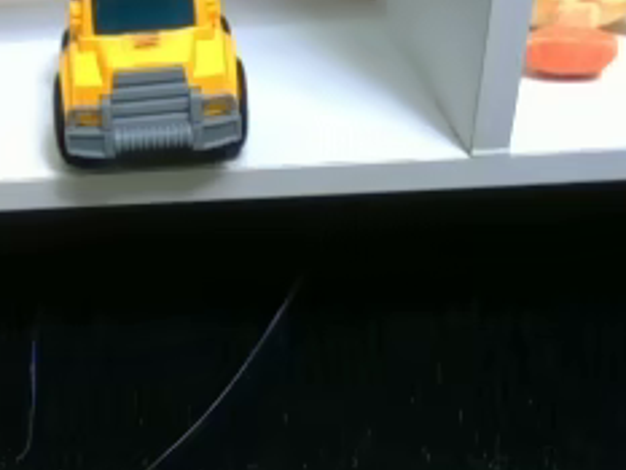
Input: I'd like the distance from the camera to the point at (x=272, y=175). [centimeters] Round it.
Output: Roughly 30 cm.
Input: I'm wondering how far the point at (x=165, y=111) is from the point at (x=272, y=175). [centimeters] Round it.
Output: approx 5 cm
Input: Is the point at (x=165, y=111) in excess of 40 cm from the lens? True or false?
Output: False
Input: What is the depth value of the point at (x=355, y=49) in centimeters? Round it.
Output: The depth is 38 cm.
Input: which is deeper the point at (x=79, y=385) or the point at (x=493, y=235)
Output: Looks like the point at (x=493, y=235).
